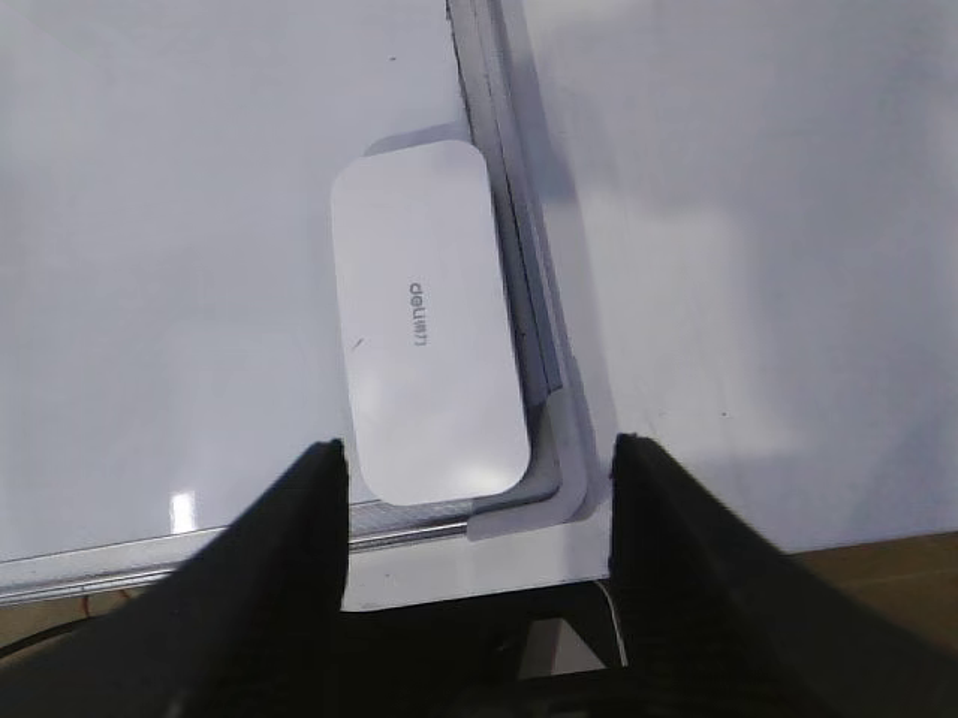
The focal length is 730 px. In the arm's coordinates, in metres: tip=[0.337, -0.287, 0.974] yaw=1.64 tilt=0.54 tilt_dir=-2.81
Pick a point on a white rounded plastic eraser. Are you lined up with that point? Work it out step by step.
White rounded plastic eraser: pixel (424, 317)
Going straight down, the gripper lands at: (527, 440)
Offset right in the picture ≈ -0.035 m
Offset up in the picture ≈ 0.043 m
Picture right, in the arm's axes = (cos(yaw), sin(yaw)) = (cos(1.64), sin(1.64)) = (-0.069, 0.998)
Picture up, in the arm's axes = (-sin(yaw), cos(yaw)) = (-0.998, -0.069)
Move = offset right × picture right + offset up × picture up = -0.035 × (-0.069, 0.998) + 0.043 × (-0.998, -0.069) = (-0.040, -0.038) m
Goal = tip + move = (0.337, -0.287) + (-0.040, -0.038) = (0.297, -0.325) m
Distance to move = √((-0.040)² + (-0.038)²) = 0.055 m
Lined up (within 0.02 m)? 0.055 ≥ 0.02, so no
